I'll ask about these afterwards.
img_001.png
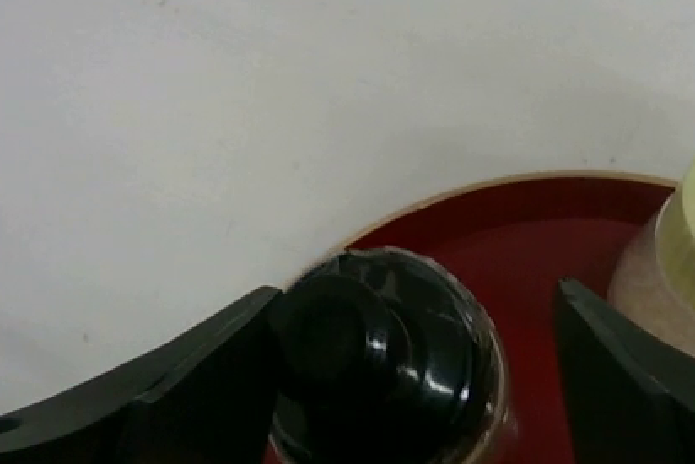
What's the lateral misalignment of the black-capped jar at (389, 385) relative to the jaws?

Left by 0.6 cm

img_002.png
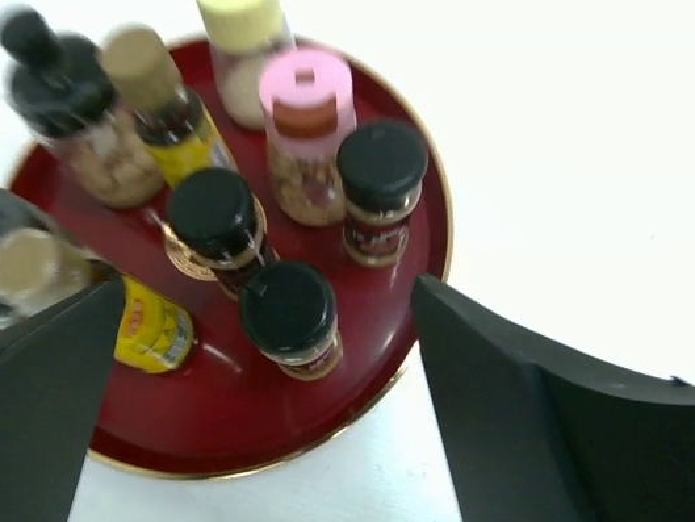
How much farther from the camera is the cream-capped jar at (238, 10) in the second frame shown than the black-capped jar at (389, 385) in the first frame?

14.1 cm

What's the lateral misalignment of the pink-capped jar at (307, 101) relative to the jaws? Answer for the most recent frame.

Right by 1.8 cm

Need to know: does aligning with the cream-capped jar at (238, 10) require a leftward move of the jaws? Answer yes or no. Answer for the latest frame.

Yes

